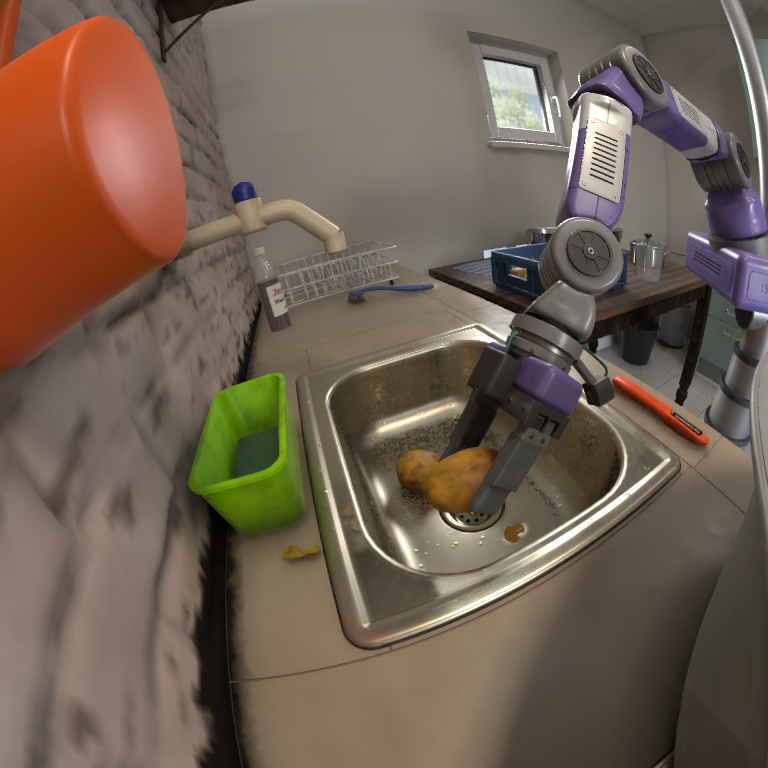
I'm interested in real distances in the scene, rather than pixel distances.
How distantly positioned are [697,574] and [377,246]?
1.378m

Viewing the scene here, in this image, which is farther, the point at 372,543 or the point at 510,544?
the point at 510,544

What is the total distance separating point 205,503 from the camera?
288 millimetres

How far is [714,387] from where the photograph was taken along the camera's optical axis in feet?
4.399

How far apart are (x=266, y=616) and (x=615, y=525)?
0.311 m

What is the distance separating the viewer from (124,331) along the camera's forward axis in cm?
22.4

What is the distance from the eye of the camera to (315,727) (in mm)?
133

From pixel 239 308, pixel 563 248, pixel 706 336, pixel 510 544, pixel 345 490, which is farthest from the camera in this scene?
pixel 706 336

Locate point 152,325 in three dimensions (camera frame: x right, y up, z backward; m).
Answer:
(-0.244, 0.062, -0.285)

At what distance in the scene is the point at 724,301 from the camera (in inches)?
44.15

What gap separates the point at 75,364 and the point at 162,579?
0.163m

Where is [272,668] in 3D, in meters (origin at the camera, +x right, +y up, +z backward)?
(-0.085, -0.217, -0.175)

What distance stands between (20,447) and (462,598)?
0.969ft

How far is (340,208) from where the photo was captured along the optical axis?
117.1 cm

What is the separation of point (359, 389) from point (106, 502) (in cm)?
45.5

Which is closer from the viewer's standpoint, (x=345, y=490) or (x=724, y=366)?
(x=345, y=490)

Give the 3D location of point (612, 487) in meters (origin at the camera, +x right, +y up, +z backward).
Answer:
(0.225, -0.102, -0.259)

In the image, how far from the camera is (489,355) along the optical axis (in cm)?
25.8

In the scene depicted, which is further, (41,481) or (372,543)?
(372,543)

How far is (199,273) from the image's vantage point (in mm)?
492

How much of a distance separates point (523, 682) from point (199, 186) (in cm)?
88.7

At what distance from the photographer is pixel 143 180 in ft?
0.288

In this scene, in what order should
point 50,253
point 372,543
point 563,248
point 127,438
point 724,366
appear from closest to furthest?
point 50,253, point 127,438, point 563,248, point 372,543, point 724,366
